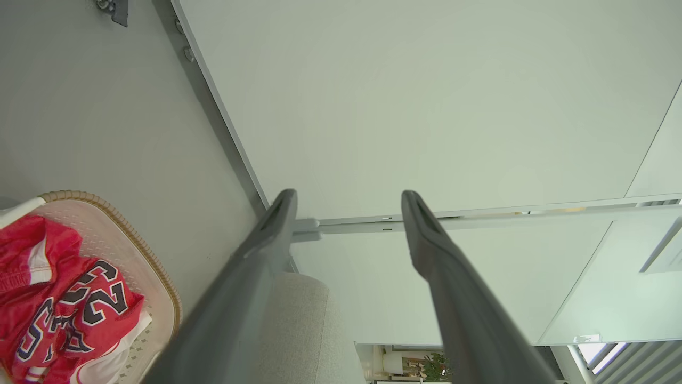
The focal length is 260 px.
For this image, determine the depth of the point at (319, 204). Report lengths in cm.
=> ~88.6 cm.
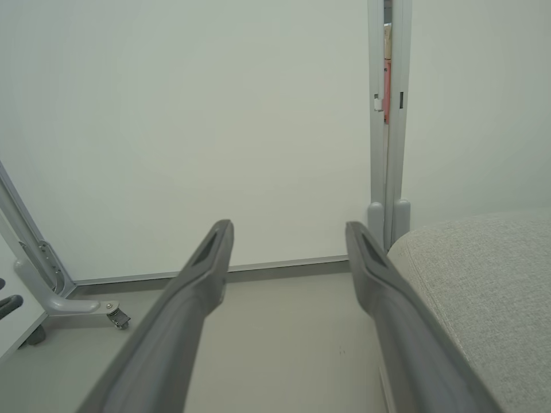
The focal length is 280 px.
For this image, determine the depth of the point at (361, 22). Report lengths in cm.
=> ~55.3 cm.
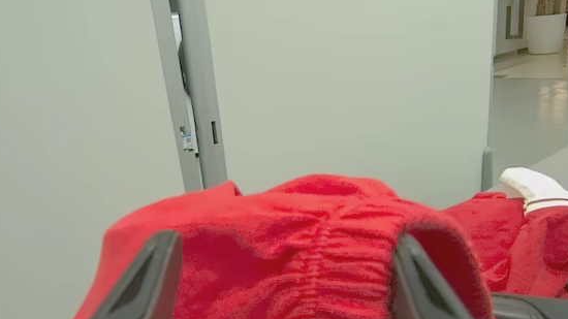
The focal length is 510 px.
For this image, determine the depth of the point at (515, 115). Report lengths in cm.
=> ~313.5 cm.
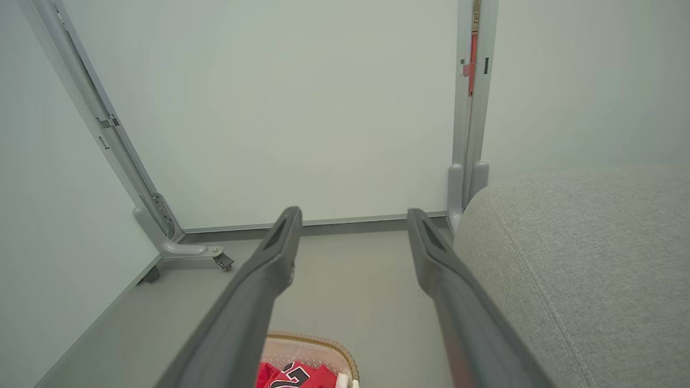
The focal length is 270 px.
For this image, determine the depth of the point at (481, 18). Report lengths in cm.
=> ~56.9 cm.
